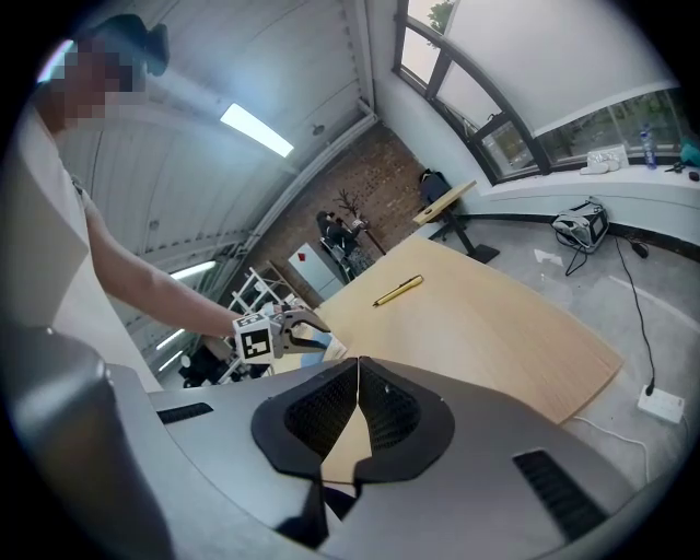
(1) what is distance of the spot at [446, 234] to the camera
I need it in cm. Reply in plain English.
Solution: It's 258 centimeters away.
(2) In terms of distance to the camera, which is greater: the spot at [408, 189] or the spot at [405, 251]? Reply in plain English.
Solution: Probably the spot at [408, 189].
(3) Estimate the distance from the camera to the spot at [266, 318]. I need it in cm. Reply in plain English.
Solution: Depth: 29 centimeters.
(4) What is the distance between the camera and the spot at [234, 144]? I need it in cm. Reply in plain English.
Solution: 133 centimeters.
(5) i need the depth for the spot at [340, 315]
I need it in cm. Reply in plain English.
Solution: Depth: 67 centimeters.
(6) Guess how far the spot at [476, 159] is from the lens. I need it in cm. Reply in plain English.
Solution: 150 centimeters, roughly.
